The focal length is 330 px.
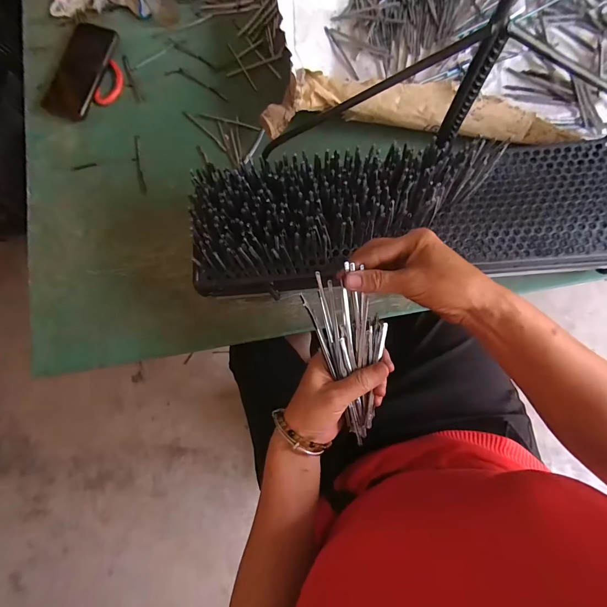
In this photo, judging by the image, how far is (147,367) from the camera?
1065 millimetres

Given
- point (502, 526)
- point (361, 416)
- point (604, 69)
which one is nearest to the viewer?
point (502, 526)

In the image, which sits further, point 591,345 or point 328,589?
point 591,345

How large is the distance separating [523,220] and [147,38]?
667 millimetres

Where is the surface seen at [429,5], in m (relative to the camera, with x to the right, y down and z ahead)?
(0.200, -0.472, 0.518)

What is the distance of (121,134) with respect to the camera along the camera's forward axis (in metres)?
0.535

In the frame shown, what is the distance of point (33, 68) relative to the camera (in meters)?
0.569

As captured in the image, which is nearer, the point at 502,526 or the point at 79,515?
the point at 502,526

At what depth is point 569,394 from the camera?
271mm

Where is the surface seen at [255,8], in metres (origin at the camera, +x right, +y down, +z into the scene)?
(-0.081, -0.499, 0.553)

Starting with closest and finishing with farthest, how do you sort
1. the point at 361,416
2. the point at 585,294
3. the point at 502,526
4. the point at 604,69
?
the point at 502,526 → the point at 361,416 → the point at 604,69 → the point at 585,294

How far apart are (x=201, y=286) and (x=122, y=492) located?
3.327 feet

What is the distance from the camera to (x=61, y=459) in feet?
3.450

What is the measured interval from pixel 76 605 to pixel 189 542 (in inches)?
15.47

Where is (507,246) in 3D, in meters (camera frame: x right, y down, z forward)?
(0.232, -0.065, 0.371)

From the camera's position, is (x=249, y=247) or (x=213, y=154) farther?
(x=213, y=154)

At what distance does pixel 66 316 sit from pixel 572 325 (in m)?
1.310

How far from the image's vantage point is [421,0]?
51.7 cm

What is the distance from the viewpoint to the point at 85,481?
1.088 m

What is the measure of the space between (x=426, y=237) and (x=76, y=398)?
3.917ft

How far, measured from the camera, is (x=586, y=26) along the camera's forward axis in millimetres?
496

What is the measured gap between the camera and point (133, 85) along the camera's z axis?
1.803 feet

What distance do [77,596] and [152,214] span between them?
1258mm
